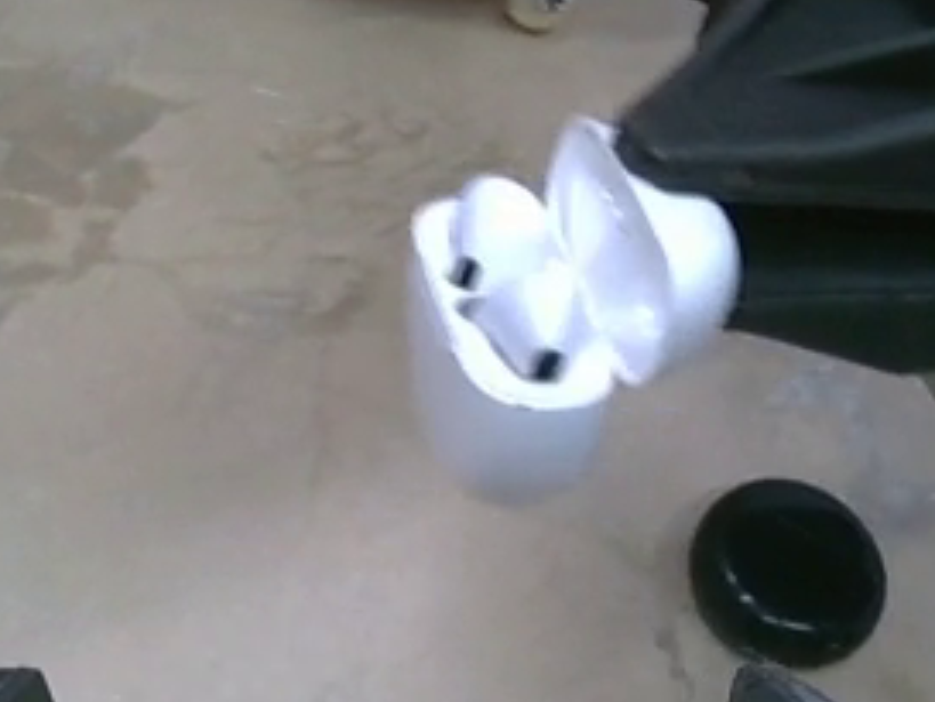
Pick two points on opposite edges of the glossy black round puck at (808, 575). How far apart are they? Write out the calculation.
True size: about 4.8 cm
Edges: (690, 575), (885, 575)
Size in the image = 885 - 690 = 195 px
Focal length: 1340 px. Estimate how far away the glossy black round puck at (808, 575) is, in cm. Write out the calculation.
Distance from the camera = focal length * true size / size in the image = 1340 * 4.8 / 195 = 33.0 cm
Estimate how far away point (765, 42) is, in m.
0.21
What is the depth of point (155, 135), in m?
0.37
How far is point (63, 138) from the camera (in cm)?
36.0
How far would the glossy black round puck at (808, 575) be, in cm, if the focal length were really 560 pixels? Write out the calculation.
Distance from the camera = focal length * true size / size in the image = 560 * 4.8 / 195 = 13.8 cm
